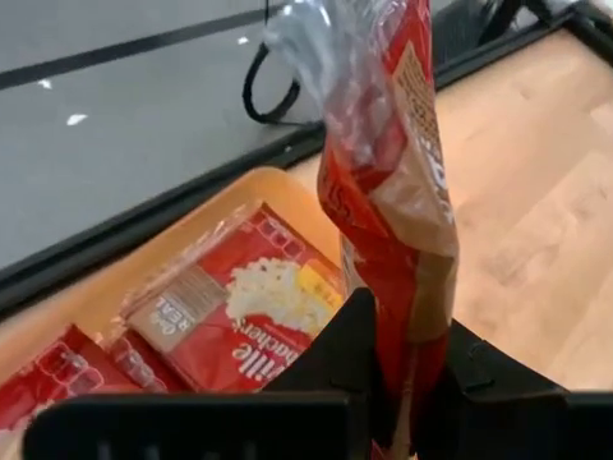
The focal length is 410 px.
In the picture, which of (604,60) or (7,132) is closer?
(604,60)

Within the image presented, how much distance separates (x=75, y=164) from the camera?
1.275 meters

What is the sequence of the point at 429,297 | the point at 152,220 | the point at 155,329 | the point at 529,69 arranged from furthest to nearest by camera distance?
the point at 529,69 → the point at 152,220 → the point at 155,329 → the point at 429,297

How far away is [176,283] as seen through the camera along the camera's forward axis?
23.6 cm

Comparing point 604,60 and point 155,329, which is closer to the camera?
point 155,329

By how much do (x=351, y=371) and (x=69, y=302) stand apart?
0.616 ft

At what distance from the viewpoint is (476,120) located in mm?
438

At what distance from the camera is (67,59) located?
1.485 meters

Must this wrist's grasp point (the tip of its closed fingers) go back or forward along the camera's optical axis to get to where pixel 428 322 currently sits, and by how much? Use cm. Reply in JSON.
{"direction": "back", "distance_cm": 4.3}

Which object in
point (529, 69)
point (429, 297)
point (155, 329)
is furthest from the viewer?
point (529, 69)

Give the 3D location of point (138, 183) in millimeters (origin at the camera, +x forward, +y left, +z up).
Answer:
(1287, 497, 139)

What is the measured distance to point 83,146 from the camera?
131.0 centimetres

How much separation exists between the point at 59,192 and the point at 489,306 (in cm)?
123.6

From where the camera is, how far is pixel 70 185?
1.236m

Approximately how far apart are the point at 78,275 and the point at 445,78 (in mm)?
391

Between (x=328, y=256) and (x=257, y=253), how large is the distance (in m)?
0.044

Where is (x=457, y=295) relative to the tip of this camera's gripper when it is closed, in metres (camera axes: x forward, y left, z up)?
(0.213, -0.101, -0.033)

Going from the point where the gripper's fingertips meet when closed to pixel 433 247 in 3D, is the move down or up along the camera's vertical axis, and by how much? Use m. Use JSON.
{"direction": "up", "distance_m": 0.018}

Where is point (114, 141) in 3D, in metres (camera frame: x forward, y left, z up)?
(1.347, 0.593, 0.276)

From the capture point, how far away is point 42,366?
0.201 meters

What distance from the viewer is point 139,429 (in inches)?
1.44

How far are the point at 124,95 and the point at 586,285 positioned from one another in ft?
4.855

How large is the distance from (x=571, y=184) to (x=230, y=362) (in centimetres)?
40.0

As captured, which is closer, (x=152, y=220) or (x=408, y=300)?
(x=408, y=300)

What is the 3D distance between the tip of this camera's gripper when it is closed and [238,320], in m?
0.143

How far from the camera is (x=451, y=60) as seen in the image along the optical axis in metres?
0.460

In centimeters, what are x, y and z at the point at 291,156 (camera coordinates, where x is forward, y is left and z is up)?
(33.9, 1.1, 5.9)
